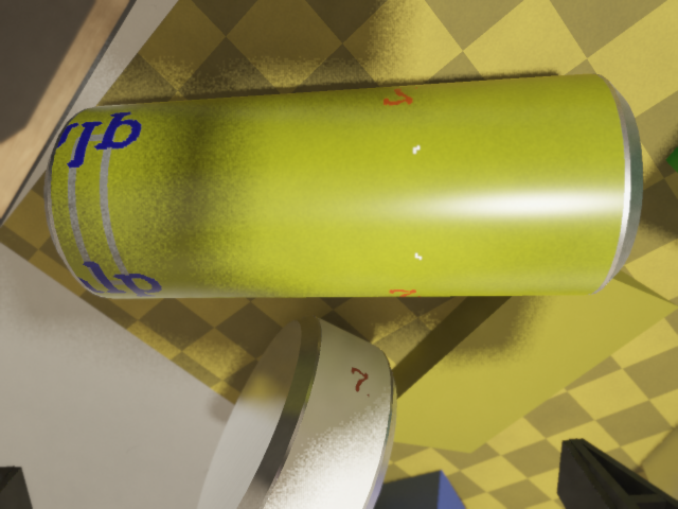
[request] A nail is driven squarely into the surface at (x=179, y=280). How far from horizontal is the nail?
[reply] 73°
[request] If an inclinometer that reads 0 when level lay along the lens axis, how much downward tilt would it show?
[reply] 54°
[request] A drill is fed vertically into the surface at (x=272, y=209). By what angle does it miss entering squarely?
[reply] 23°
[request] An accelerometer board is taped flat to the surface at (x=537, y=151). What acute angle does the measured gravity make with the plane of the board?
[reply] 47°
